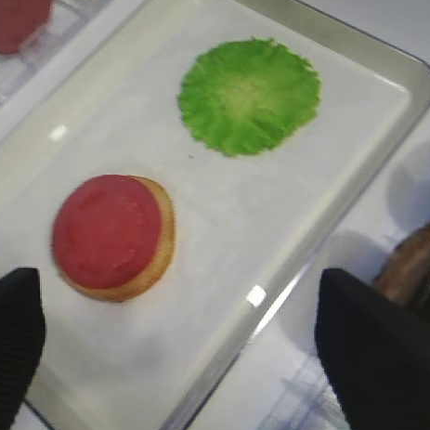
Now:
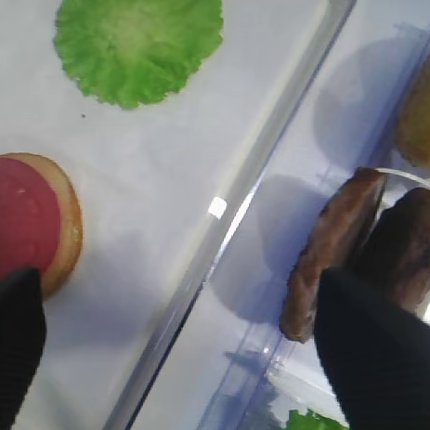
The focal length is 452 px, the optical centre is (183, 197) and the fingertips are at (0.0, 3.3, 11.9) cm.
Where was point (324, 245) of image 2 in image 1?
[396, 272]
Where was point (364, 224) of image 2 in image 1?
out of view
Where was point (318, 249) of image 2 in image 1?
[390, 274]
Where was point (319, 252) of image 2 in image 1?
[391, 277]
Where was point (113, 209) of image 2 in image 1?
[202, 234]
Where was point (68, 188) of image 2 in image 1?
[169, 209]
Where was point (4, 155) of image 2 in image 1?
[125, 176]
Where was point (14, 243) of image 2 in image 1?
[120, 246]
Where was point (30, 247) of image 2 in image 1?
[132, 251]
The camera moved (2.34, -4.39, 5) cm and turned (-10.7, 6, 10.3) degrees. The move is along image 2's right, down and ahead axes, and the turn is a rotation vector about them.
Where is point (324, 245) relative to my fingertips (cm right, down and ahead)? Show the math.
Same point in image 1: (396, 272)
Lens distortion: small
With the camera's turn undone = (396, 272) rotated by (10.7, -6, -10.3) degrees = (342, 153)
Parallax in y = 153 - 245 = -92 px
Pixels from centre = 153 - 197 = -44 px
Depth = (focal length · move down - pixels from centre · move ahead) / parallax = (452 · (-4.39) - (-44) · 5) / (-92) = (-1984.28 - (-220)) / (-92) = -1764.28 / (-92) = 19.2 cm
Right of the camera = (x - centre x) · depth / focal length = (324 - 183) · 19.2 / 452 = 6.0 cm
Down from the camera = (y - centre y) · depth / focal length = (245 - 197) · 19.2 / 452 = 2.0 cm
Offset = (right, down, depth) - fingertips = (6.0, 2.0, 19.2) - (0.0, 3.3, 11.9) = (6.0, -1.3, 7.3) cm
Is that point where the fingertips would close? no
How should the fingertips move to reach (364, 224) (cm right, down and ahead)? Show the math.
Same point in image 1: out of view, so can't triangulate
Depth by eye ≈ 21.8 cm
Right of the camera = (x - centre x) · depth / focal length = (364 - 183) · 21.8 / 452 = 8.7 cm
Down from the camera = (y - centre y) · depth / focal length = (224 - 197) · 21.8 / 452 = 1.3 cm
Offset = (right, down, depth) - fingertips = (8.7, 1.3, 21.8) - (0.0, 3.3, 11.9) = (8.7, -2.0, 9.9) cm
Is that point where the fingertips would close? no
